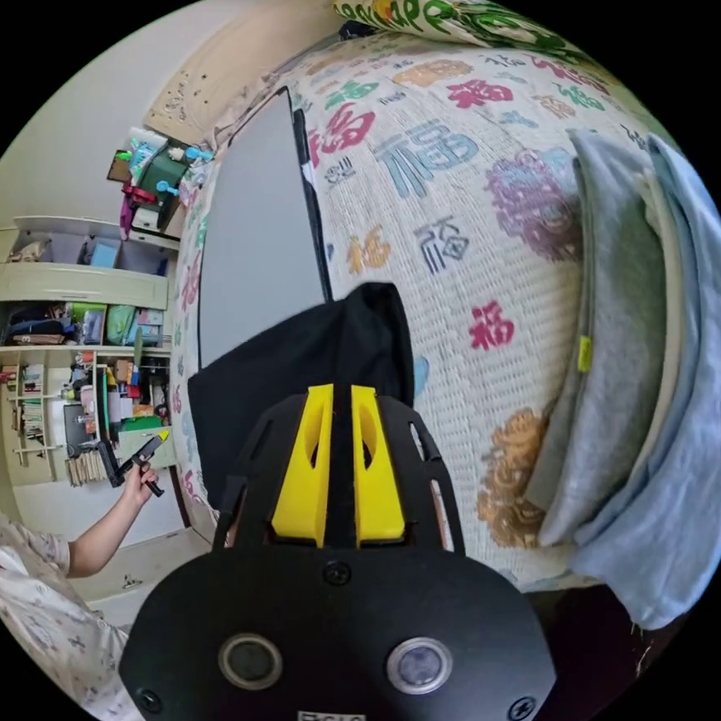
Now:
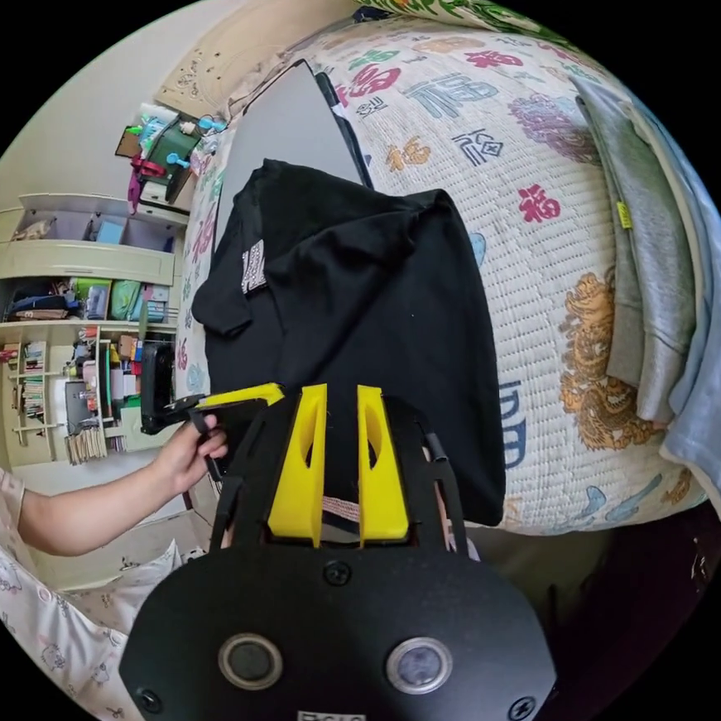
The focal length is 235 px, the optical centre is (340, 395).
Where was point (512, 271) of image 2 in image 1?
[447, 402]
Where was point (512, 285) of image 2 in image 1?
[445, 416]
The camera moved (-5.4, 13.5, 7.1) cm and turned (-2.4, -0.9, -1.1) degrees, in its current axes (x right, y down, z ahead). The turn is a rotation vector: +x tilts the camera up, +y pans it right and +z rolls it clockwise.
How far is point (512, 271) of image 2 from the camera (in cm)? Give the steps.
Match in image 1: (447, 402)
Lens distortion: too large to triangulate
Estimated depth ≈ 19.5 cm
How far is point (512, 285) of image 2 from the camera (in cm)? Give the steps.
Match in image 1: (445, 416)
Lens distortion: too large to triangulate
Estimated depth ≈ 19.9 cm
